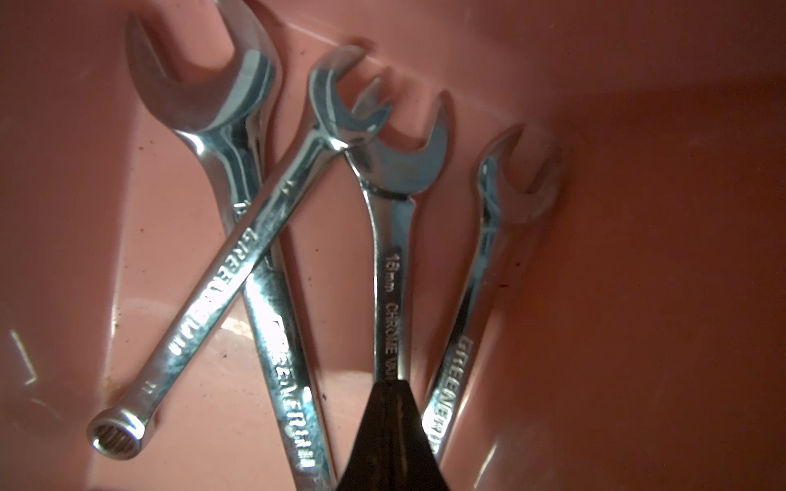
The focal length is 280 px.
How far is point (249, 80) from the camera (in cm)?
7.3
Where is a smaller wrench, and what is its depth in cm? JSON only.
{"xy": [509, 207], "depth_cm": 9.4}
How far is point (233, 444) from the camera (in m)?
0.11
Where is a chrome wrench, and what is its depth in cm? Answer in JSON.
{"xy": [331, 130], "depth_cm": 8.0}
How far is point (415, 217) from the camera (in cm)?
9.4
